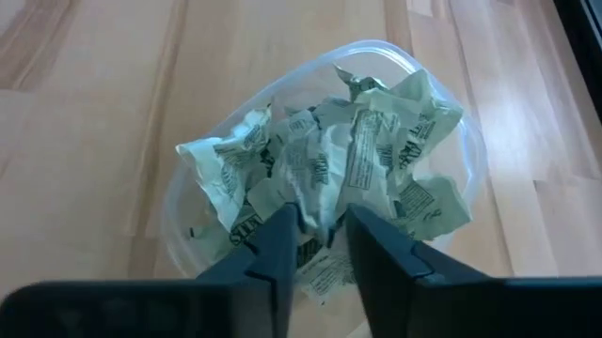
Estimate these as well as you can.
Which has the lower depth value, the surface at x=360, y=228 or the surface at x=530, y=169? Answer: surface at x=360, y=228
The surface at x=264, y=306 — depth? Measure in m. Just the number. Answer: 0.047
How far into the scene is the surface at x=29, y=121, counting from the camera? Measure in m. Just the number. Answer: 0.143
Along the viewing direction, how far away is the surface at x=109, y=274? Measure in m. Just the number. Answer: 0.130
